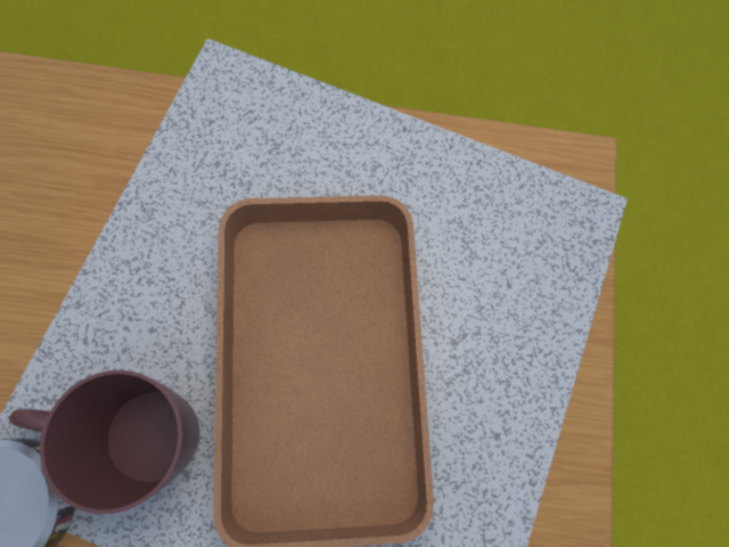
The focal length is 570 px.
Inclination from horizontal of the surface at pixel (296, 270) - 0°
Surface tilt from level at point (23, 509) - 0°
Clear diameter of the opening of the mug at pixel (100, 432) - 3.0 in
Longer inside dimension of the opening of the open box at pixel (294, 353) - 8.8 in
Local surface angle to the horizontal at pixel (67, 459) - 85°
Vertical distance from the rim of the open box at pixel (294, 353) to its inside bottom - 1.6 in
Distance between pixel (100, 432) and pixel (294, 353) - 5.5 in
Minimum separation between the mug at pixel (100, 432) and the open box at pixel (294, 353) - 0.6 in
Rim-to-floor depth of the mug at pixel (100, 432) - 3.0 in
